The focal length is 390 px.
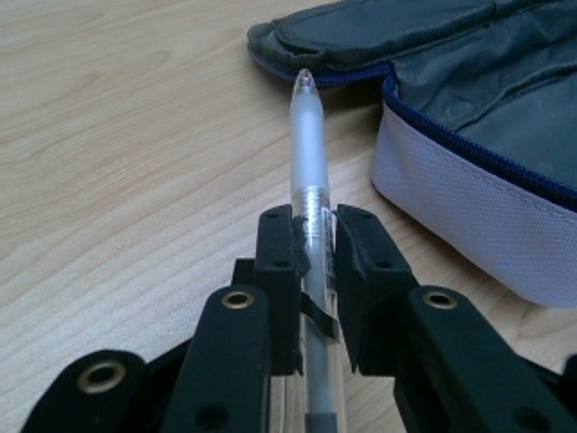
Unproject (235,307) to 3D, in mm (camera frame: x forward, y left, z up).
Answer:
(69, 9, -16)

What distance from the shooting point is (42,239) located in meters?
0.15

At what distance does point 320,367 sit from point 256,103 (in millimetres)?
150

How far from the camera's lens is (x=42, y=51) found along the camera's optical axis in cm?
22.1

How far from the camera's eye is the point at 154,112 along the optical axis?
19.5 cm

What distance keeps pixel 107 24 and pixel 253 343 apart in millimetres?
253

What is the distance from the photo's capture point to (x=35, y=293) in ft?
0.45

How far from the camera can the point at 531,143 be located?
0.18m

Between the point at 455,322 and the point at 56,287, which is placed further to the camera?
the point at 56,287

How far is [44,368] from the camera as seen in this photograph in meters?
0.12

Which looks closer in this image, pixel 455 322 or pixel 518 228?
pixel 455 322

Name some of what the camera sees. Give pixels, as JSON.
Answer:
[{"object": "pen", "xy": [309, 154]}]

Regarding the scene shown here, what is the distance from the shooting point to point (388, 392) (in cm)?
12.2

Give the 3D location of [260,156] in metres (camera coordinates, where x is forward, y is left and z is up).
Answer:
(0.182, 0.013, 0.028)

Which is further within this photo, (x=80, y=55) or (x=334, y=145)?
(x=80, y=55)

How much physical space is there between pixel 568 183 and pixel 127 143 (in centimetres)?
19.6

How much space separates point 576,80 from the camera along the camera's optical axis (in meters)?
0.21
